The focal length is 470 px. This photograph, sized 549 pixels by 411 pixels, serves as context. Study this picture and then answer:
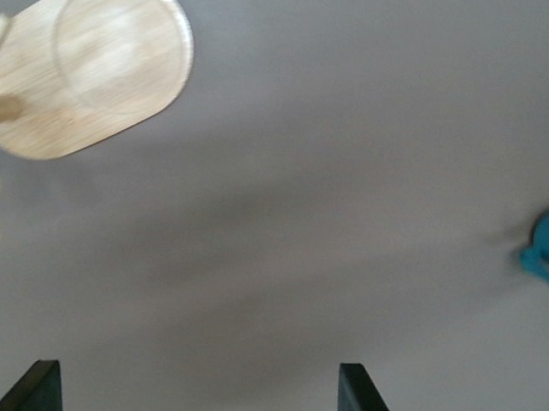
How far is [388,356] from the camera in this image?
0.58m

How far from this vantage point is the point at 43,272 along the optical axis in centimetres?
47.6

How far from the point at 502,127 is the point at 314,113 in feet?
0.68

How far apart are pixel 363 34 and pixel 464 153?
0.562ft

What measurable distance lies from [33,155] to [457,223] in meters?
0.45

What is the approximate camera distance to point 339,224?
521mm

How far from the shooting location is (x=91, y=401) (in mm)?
529

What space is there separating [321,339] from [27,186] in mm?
364

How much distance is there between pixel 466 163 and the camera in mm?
528

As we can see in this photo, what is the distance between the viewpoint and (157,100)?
440mm

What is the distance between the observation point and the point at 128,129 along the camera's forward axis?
45.1cm

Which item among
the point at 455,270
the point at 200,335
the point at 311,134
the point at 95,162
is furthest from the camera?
the point at 455,270

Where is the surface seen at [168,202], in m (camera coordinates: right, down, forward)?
(-0.109, -0.003, 0.479)

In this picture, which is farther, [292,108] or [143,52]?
[292,108]

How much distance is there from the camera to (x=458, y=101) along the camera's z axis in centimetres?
50.6

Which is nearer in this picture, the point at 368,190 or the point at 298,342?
the point at 368,190

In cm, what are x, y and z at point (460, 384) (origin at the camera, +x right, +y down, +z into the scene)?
(23.1, 22.4, 61.3)

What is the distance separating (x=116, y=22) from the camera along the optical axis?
1.351 feet

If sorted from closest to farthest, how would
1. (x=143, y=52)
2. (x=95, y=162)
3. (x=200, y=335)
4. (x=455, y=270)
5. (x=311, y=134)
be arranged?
(x=143, y=52) < (x=95, y=162) < (x=311, y=134) < (x=200, y=335) < (x=455, y=270)

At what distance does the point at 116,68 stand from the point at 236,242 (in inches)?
8.42

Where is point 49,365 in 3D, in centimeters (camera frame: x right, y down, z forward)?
(-6.8, 4.9, 13.8)

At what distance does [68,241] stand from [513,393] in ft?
1.89
